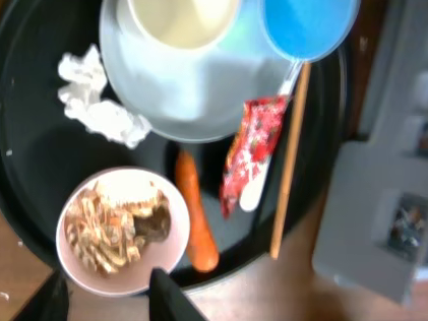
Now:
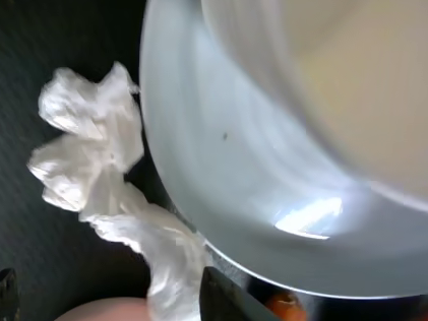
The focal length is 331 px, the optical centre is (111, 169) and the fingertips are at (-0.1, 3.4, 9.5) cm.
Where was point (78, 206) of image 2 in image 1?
[82, 110]
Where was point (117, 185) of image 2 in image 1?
[97, 99]
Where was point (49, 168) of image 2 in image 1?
[68, 95]
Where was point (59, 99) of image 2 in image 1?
[66, 66]
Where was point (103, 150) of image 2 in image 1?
[88, 87]
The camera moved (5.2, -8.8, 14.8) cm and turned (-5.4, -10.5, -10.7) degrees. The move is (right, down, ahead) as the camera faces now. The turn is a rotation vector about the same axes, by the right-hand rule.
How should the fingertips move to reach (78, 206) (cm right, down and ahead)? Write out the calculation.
In image 1: (82, 110)
Lens distortion: small
Corrected for the turn = (82, 110) rotated by (5.4, 10.5, 10.7) degrees = (157, 78)
Disparity in y = 78 − 206 = -128 px
Pixels from centre = 78 − 169 = -91 px
Depth = (focal length × move down − pixels from centre × move ahead) ÷ disparity = (331 × (-8.8) − (-91) × 14.8) ÷ (-128) = (-2912.8 − (-1346.8)) ÷ (-128) = -1566 ÷ (-128) = 12.2 cm
Right of the camera = (x − centre x) × depth ÷ focal length = (78 − 111) × 12.2 ÷ 331 = -1.2 cm
Down from the camera = (y − centre y) × depth ÷ focal length = (206 − 169) × 12.2 ÷ 331 = 1.4 cm
Offset = (right, down, depth) − fingertips = (-1.2, 1.4, 12.2) − (-0.1, 3.4, 9.5) = (-1.1, -2.0, 2.7) cm
Between the fingers? no
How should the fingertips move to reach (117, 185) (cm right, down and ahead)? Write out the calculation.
In image 1: (97, 99)
Lens distortion: small
Corrected for the turn = (97, 99) rotated by (5.4, 10.5, 10.7) degrees = (175, 69)
Disparity in y = 69 − 185 = -116 px
Pixels from centre = 69 − 169 = -100 px
Depth = (focal length × move down − pixels from centre × move ahead) ÷ disparity = (331 × (-8.8) − (-100) × 14.8) ÷ (-116) = (-2912.8 − (-1480)) ÷ (-116) = -1432.8 ÷ (-116) = 12.4 cm
Right of the camera = (x − centre x) × depth ÷ focal length = (117 − 111) × 12.4 ÷ 331 = 0.2 cm
Down from the camera = (y − centre y) × depth ÷ focal length = (185 − 169) × 12.4 ÷ 331 = 0.6 cm
Offset = (right, down, depth) − fingertips = (0.2, 0.6, 12.4) − (-0.1, 3.4, 9.5) = (0.3, -2.8, 2.9) cm
Between the fingers? no
